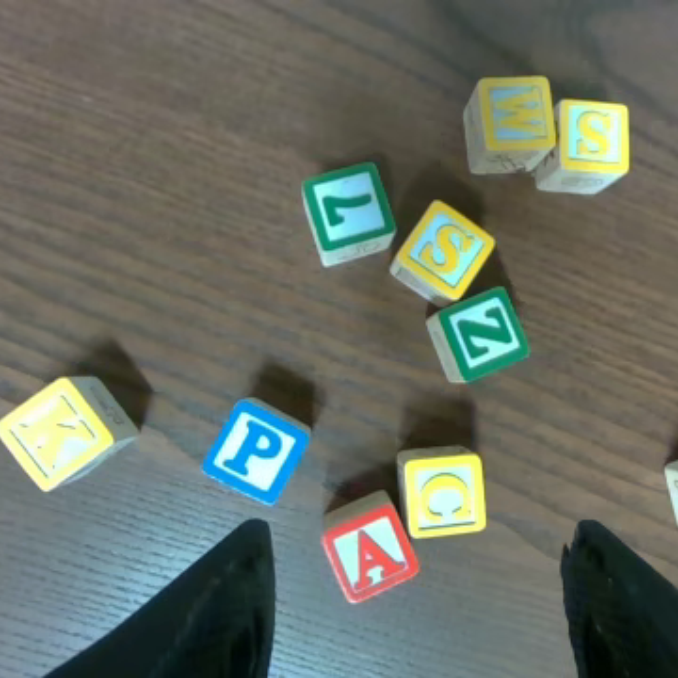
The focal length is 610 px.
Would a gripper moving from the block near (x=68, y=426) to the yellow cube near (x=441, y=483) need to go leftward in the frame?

no

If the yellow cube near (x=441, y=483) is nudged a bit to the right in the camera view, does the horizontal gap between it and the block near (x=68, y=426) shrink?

no

